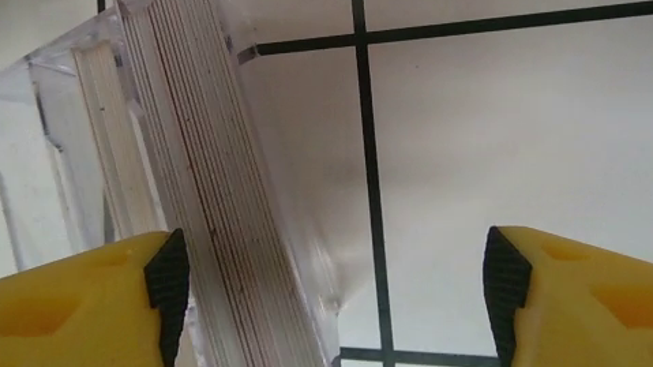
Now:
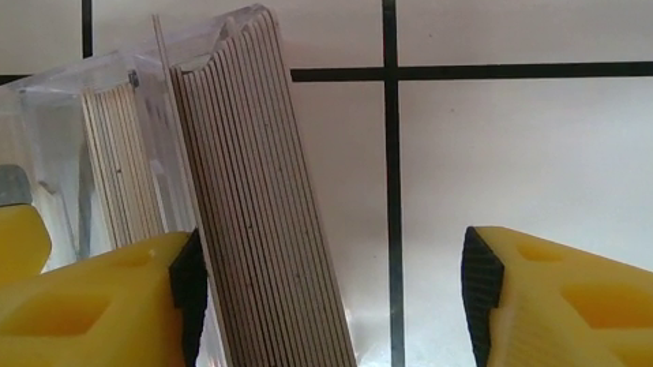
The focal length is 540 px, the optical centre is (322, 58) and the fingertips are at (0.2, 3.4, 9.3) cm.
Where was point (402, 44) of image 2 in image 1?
[368, 11]
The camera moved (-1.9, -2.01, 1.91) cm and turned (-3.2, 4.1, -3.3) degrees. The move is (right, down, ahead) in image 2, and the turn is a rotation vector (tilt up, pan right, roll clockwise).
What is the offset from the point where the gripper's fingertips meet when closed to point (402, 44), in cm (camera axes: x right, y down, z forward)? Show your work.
Match in image 1: (368, 11)
Lens distortion: small
Corrected for the turn = (368, 11) rotated by (3.2, -4.1, 3.3) degrees = (333, -18)
Disparity in x = 333 − 402 = -69 px
Pixels from centre = 333 − 322 = 11 px
Depth = (focal length × move right − pixels from centre × move ahead) ÷ disparity = (540 × (-1.9) − 11 × 1.91) ÷ (-69) = (-1026 − 21.01) ÷ (-69) = -1047.01 ÷ (-69) = 15.2 cm
Right of the camera = (x − centre x) × depth ÷ focal length = (402 − 322) × 15.2 ÷ 540 = 2.3 cm
Down from the camera = (y − centre y) × depth ÷ focal length = (44 − 58) × 15.2 ÷ 540 = -0.4 cm
From the fingertips = (right, down, depth) − fingertips = (2.3, -0.4, 15.2) − (0.2, 3.4, 9.3) = (2.1, -3.8, 5.9) cm
Between the fingers? no
